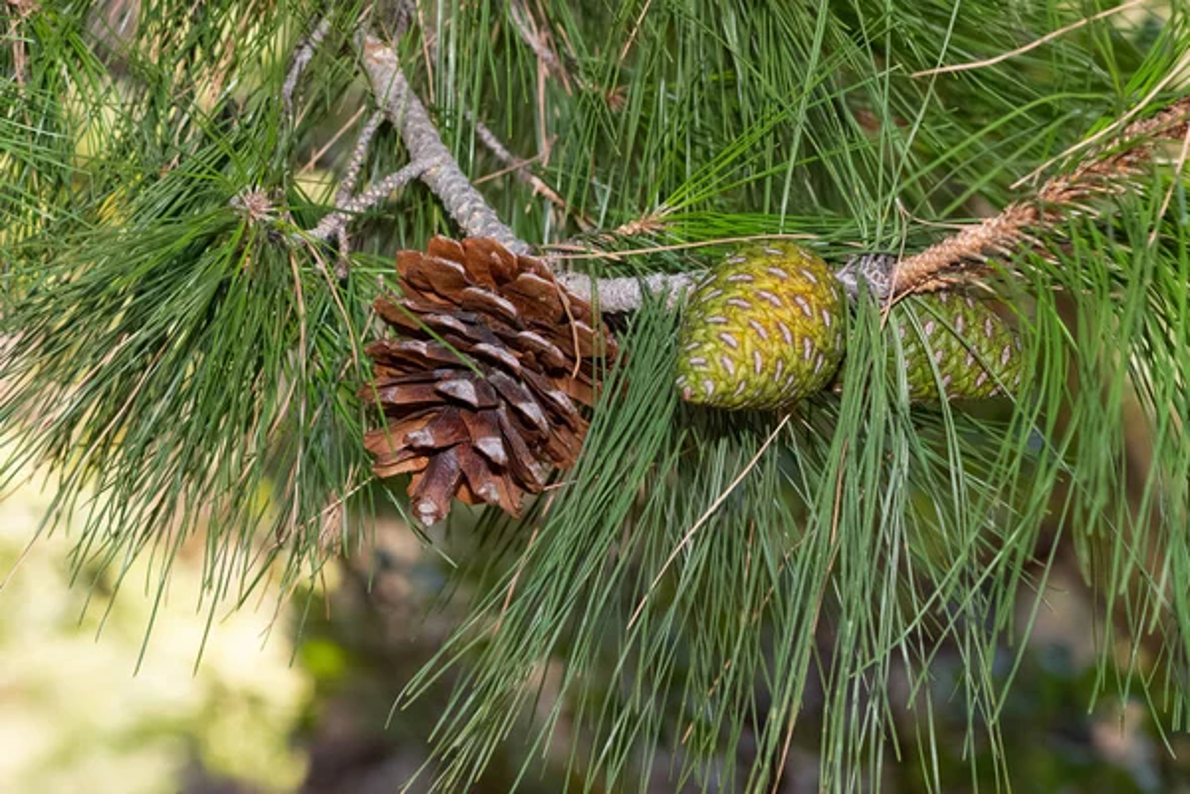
In this image, which is closer: the young green pine cone located at (x=762, y=330) or the surface at (x=284, y=332)?
Answer: the young green pine cone located at (x=762, y=330)
So how far away from us is the mature pine cone located at (x=480, y=376) in this picture?
Answer: 57.5 cm
Determine the distance from the young green pine cone located at (x=762, y=330) to the mature pine cone located at (x=480, y=376).
Answer: 10.9 cm
Depth of the surface at (x=294, y=322) from the viewer?
Answer: 61.0 cm
Need depth of the surface at (x=905, y=322) from the camera.
Answer: 54.4 cm
what is distance of the surface at (x=114, y=457) to the camera
Answer: 62.8 cm
Estimate how far the surface at (x=284, y=332) lies from the surface at (x=114, y=457) in the physical scene.
Answer: 8.3 cm
how far the surface at (x=905, y=322) from the surface at (x=294, y=322)
Answer: 21.4 cm
